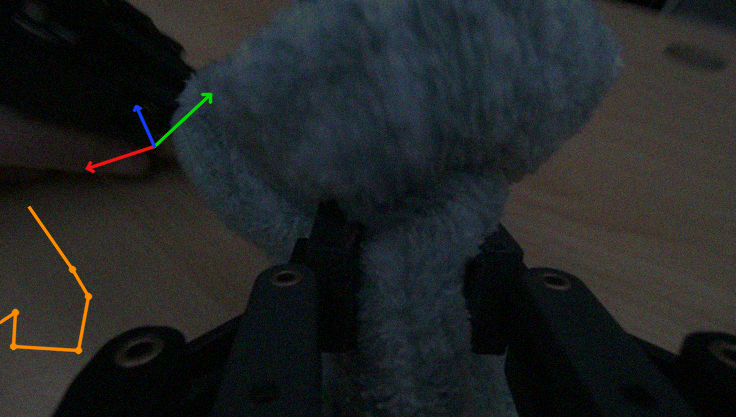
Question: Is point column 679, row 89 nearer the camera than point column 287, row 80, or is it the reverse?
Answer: Point column 287, row 80.

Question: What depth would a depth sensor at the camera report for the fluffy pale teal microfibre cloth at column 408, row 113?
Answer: 76 mm.

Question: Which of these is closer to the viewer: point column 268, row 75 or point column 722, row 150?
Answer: Point column 268, row 75.

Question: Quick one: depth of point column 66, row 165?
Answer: 174 mm.

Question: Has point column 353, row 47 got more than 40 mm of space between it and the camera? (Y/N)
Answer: Y.

